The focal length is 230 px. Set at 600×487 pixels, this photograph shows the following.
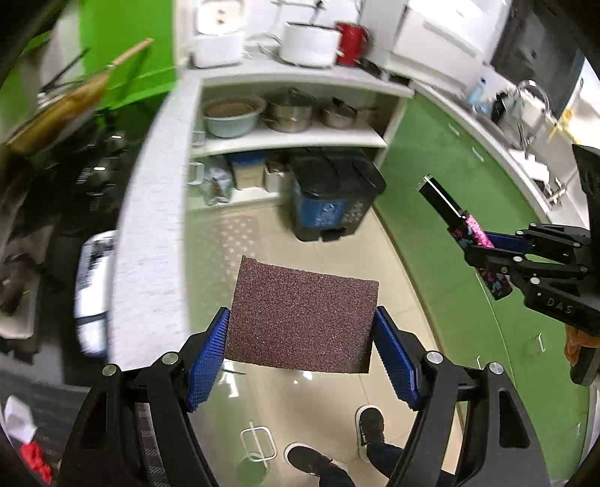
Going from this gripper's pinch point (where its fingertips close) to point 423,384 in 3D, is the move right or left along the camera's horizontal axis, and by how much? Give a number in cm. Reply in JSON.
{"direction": "right", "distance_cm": 4.2}

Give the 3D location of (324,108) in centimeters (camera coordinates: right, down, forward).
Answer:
(11.4, -75.1, 101.8)

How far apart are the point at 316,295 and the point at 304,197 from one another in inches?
34.76

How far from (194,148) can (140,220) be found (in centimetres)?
24.7

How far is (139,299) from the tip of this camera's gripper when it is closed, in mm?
181

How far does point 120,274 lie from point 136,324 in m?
0.066

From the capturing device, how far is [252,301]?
0.329 feet

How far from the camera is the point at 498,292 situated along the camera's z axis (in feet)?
0.460

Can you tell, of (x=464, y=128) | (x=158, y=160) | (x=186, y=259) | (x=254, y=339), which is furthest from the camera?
(x=464, y=128)

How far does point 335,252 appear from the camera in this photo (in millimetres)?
1213

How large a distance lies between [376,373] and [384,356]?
0.998m

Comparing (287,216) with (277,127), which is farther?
(287,216)

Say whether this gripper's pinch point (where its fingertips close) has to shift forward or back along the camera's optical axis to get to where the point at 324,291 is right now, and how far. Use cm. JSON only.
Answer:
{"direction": "back", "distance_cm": 2.3}

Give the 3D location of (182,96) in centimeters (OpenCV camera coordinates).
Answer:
(-32.1, -41.9, 44.9)

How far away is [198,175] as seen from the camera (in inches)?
16.56

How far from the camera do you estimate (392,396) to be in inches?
33.38

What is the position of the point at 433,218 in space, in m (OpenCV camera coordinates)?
(0.605, -0.162, 0.933)

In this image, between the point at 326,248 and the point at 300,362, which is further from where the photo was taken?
the point at 326,248

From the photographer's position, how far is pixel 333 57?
67.7cm

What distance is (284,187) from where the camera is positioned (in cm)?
121.4

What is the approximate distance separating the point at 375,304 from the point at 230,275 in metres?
1.029

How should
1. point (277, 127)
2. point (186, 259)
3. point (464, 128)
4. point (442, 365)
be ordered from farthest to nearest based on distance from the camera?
point (277, 127) > point (464, 128) > point (186, 259) > point (442, 365)

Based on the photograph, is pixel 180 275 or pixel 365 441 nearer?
pixel 180 275

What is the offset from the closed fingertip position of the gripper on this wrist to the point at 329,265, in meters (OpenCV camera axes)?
(0.139, 0.025, 1.037)

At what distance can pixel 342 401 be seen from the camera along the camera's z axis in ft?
2.714

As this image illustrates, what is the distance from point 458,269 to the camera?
2.720ft

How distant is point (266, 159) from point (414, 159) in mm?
755
